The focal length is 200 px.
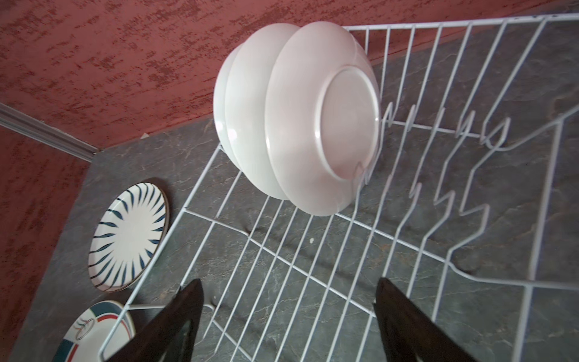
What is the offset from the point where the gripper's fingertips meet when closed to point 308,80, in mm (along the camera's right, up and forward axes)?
(20, 128, 81)

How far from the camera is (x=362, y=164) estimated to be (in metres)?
0.245

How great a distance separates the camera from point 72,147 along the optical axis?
0.596 metres

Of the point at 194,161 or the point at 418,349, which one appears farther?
the point at 194,161

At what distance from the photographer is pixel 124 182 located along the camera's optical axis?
50.7 cm

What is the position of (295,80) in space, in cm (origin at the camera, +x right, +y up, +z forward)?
(0.8, 7.6, 17.3)

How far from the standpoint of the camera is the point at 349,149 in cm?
22.6

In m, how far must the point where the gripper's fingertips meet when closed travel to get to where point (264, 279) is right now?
0.221

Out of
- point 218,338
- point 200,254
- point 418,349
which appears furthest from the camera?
point 200,254

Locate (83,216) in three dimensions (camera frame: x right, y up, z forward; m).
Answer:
(-0.514, -0.096, 0.515)

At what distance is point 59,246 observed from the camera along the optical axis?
50.3 centimetres

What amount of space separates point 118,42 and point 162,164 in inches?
9.08

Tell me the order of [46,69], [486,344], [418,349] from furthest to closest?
[46,69]
[486,344]
[418,349]

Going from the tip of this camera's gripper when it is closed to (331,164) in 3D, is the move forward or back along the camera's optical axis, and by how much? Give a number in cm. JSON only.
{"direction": "forward", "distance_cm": 10.9}

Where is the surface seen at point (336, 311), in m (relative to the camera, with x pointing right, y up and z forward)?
(0.061, -0.153, 0.246)

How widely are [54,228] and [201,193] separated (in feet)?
1.623

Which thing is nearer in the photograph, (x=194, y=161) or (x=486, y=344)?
(x=486, y=344)

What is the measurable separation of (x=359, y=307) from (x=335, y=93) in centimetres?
22.4

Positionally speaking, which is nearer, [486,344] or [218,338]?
[486,344]

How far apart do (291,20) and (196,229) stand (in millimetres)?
373

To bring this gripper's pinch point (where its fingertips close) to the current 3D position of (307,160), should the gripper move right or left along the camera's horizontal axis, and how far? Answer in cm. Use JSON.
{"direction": "right", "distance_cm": 2.0}

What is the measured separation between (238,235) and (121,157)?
45.3cm

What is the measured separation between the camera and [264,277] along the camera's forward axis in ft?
0.970

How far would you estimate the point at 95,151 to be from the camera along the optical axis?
645mm

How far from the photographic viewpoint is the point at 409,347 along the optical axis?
2.68 inches

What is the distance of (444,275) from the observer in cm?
22.3

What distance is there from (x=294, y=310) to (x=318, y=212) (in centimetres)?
13.3
